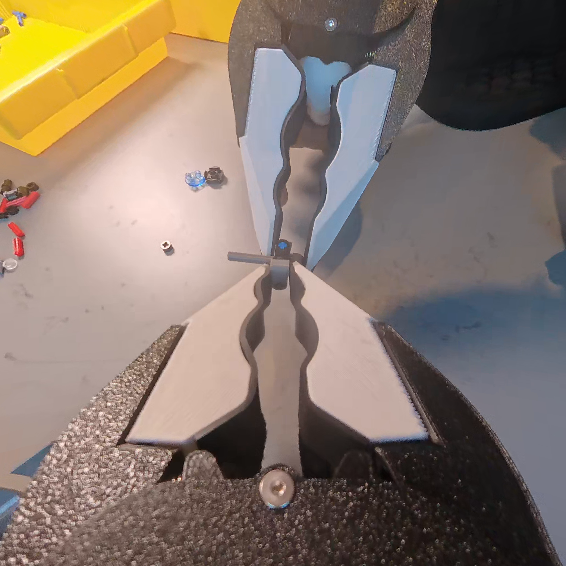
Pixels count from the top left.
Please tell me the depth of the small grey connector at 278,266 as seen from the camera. Somewhere near 13.9cm.
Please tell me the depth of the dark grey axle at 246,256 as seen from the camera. Somewhere near 15.3cm.
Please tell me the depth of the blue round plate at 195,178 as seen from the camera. Somewhere near 24.6cm.
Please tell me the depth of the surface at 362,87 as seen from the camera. Somewhere near 14.6cm.
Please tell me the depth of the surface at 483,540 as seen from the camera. Somewhere near 4.4cm.
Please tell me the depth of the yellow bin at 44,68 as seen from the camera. Somewhere near 24.5cm.
